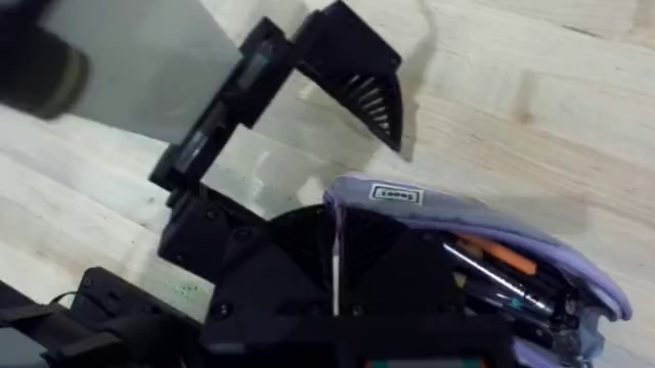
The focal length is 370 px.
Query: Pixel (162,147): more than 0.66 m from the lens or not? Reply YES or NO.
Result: NO
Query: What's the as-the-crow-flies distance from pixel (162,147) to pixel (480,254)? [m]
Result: 0.328
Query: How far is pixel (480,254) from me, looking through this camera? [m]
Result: 0.287
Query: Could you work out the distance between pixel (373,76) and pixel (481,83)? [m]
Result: 0.152
